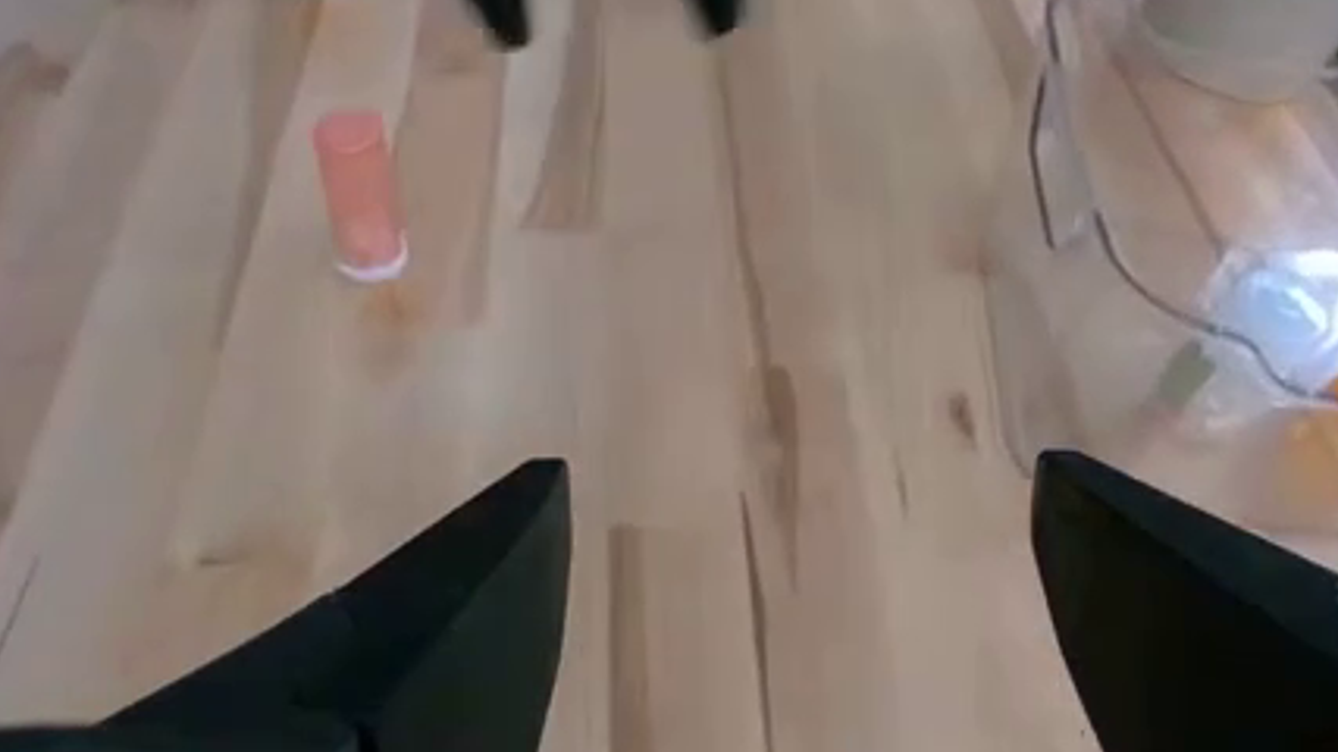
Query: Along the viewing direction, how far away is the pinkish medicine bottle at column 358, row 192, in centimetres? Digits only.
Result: 34.7
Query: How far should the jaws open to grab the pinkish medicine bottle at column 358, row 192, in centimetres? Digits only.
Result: 2.5
